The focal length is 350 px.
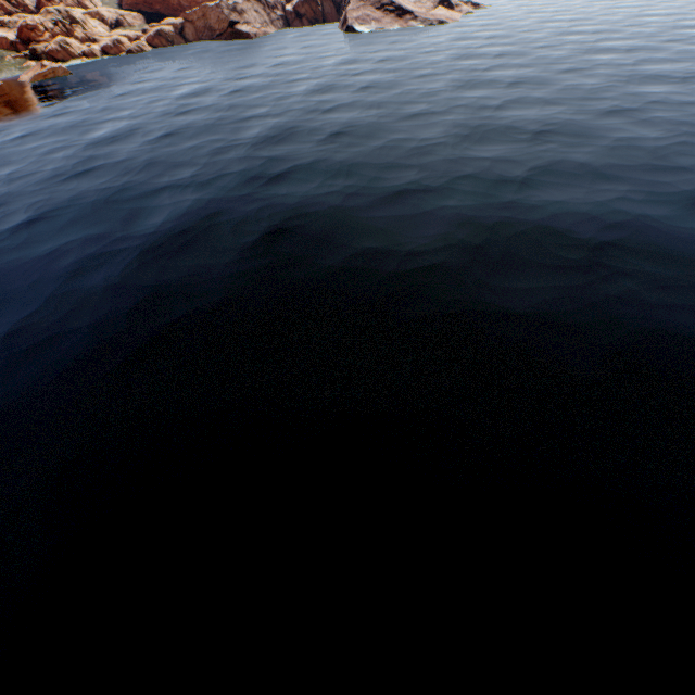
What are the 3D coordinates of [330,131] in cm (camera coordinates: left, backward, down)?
(180, -3712, -2303)

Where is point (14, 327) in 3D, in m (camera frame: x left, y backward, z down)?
(17.66, -18.44, -1.07)

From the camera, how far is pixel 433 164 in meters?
29.6

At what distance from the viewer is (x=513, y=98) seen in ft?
137

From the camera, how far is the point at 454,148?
3188 centimetres

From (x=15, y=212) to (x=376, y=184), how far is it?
29361mm

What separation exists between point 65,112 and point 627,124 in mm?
71349

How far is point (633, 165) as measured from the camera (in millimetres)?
27156

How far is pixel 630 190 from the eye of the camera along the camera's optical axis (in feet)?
80.3

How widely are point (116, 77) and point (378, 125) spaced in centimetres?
6366

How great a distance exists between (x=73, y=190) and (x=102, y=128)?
20098mm

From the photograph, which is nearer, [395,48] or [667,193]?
[667,193]

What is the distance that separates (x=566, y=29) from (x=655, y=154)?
71.6 meters

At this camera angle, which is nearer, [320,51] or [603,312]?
[603,312]

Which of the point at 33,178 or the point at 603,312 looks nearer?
the point at 603,312

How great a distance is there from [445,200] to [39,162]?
41755 mm

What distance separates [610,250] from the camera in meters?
19.8

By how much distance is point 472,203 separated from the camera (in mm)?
24516

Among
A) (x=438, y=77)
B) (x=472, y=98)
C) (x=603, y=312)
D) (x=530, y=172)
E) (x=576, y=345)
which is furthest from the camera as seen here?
(x=438, y=77)

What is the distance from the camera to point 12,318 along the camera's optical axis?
19.0 meters

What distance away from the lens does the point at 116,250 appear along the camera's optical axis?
76.1ft

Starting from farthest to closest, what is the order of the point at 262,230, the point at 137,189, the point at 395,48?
the point at 395,48, the point at 137,189, the point at 262,230

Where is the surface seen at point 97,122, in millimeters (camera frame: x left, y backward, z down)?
(33134, -46000, -29828)
